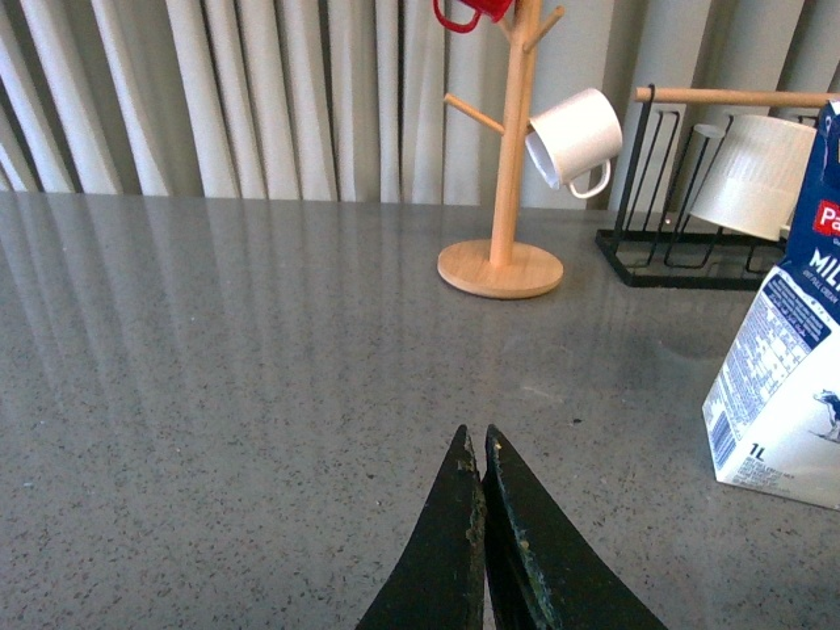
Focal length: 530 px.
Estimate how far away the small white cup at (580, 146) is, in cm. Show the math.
Physical size ≈ 8.2 cm
Endpoints: (539, 169), (619, 125)
Size in pixels = √((619 - 539)² + (169 - 125)²) = 91 px
Distance from the camera = focal length · physical size / size in pixels = 530 · 8.2 / 91 = 47.8 cm
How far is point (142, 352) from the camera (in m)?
0.39
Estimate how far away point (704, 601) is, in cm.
23.4
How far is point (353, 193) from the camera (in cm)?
74.3
